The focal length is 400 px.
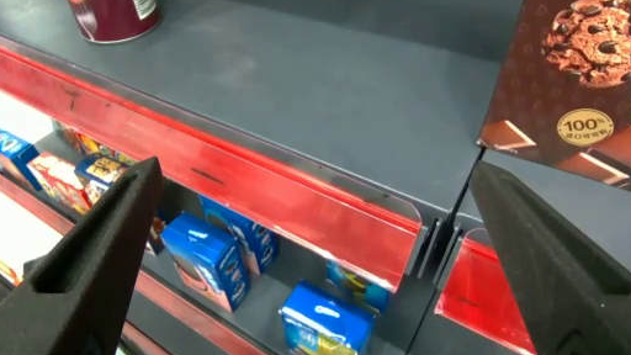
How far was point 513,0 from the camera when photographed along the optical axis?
0.337 metres

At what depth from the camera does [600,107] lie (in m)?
0.172

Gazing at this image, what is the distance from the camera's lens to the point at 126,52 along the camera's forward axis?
0.305 meters

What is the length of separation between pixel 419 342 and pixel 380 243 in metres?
0.401

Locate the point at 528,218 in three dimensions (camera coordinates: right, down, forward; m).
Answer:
(0.050, 0.010, 0.098)

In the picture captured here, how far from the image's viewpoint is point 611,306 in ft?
0.250

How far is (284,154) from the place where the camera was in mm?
224

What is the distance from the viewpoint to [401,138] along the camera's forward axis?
22.6 centimetres

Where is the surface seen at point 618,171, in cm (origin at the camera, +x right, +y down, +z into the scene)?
(13.3, -0.2, 18.5)

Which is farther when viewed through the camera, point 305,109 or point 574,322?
point 305,109

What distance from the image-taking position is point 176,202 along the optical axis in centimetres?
62.4

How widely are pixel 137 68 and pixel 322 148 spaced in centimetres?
16.3

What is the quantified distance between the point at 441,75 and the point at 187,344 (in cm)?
65.5

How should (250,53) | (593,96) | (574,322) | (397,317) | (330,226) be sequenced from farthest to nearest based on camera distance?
(397,317) → (250,53) → (330,226) → (593,96) → (574,322)

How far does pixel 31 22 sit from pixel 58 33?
0.043 metres

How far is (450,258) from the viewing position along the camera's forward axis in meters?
0.186

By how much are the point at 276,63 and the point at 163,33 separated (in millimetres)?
110

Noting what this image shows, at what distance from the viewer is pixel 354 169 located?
0.694 feet

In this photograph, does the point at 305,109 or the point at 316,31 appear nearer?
the point at 305,109

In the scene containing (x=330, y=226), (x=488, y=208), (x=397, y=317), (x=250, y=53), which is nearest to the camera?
(x=488, y=208)

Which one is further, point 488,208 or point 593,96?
point 593,96

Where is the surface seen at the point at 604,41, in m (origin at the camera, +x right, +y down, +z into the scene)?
(0.107, -0.051, 0.156)

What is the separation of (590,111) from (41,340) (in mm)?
203
